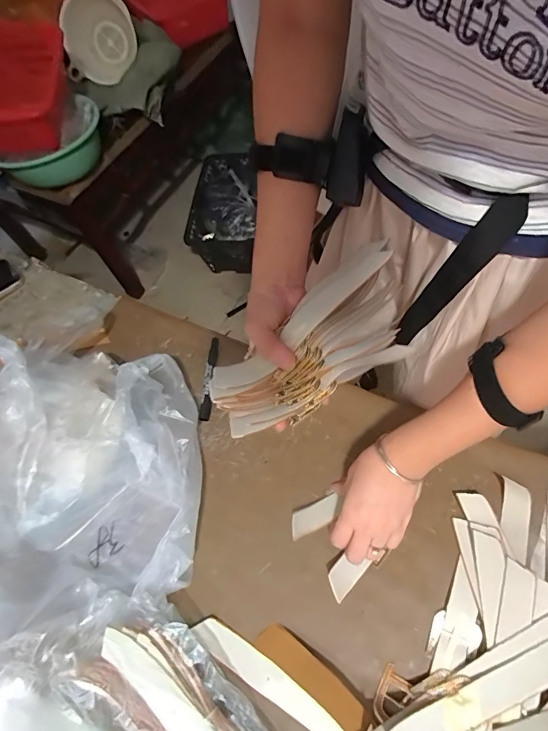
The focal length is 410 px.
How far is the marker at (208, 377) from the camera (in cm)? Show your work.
Edge pixels: (216, 337), (203, 422)
Actual span across the line of sight ≈ 12.3 cm
Span in the image = √((216 - 203)² + (422 - 337)²) = 86 px
Depth = focal length · actual span / span in the image = 410 · 12.3 / 86 = 58.6 cm
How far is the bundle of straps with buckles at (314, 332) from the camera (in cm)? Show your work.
Edge pixels: (212, 403), (392, 296)
Actual span across the line of sight ≈ 22.2 cm
Span in the image = √((392 - 212)² + (403 - 296)²) = 209 px
Depth = focal length · actual span / span in the image = 410 · 22.2 / 209 = 43.6 cm
